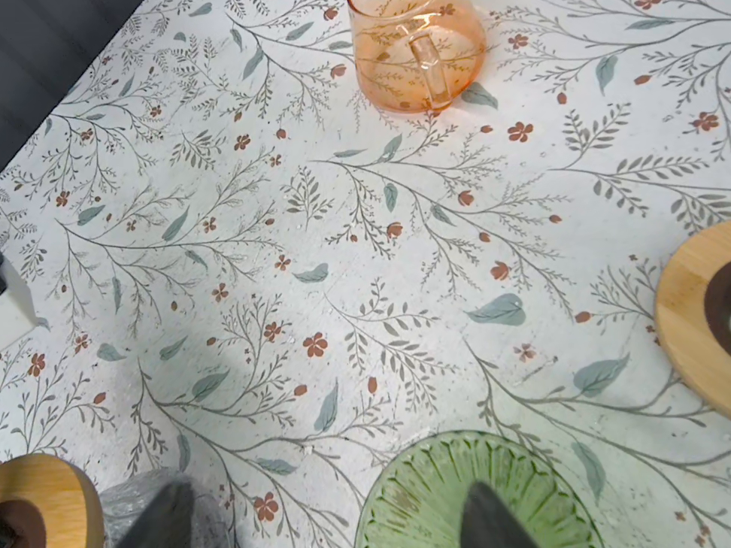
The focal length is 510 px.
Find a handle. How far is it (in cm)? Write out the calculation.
Location: (424, 49)
Opposite edges: (419, 35), (444, 102)
Size in the image = √((444 − 419)² + (102 − 35)²) = 72 px
Real size ≈ 4.8 cm
Distance = focal length × real size / size in the image = 510 × 4.8 / 72 = 34.0 cm
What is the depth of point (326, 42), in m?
0.478
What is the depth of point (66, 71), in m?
0.640
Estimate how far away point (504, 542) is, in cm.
7.8
